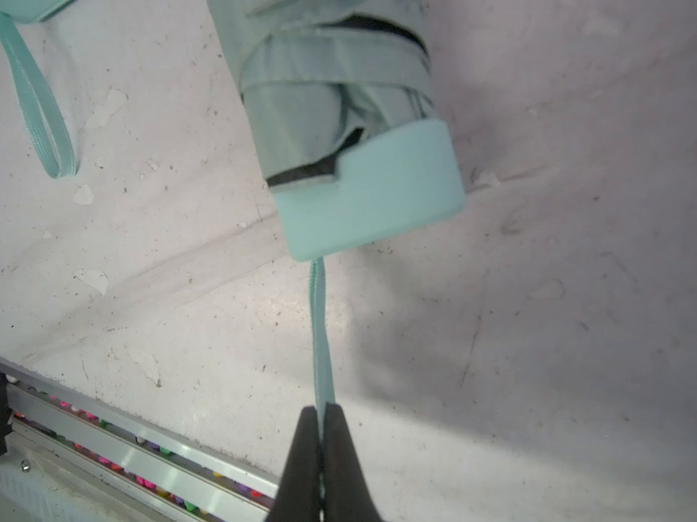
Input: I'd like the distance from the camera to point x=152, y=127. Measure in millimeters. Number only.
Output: 133
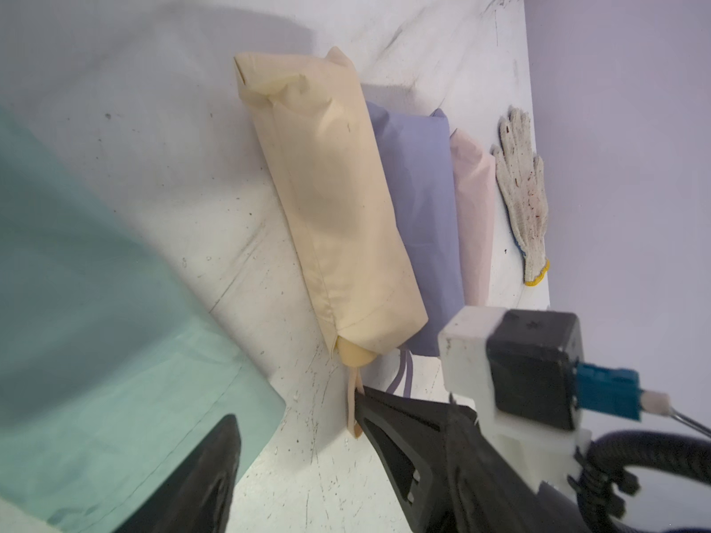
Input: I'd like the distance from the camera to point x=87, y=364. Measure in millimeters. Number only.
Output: 99
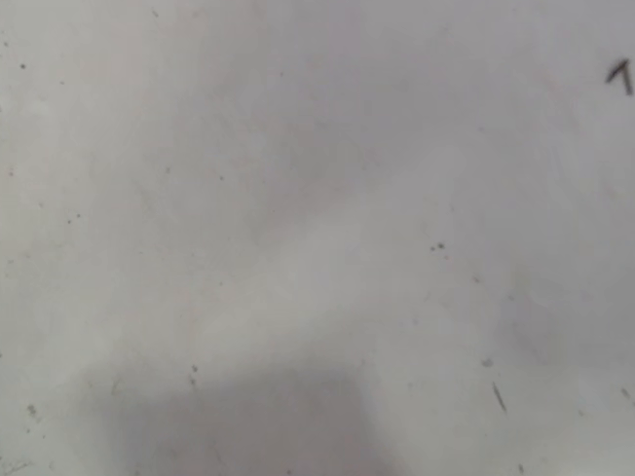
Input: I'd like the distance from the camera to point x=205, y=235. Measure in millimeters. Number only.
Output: 140
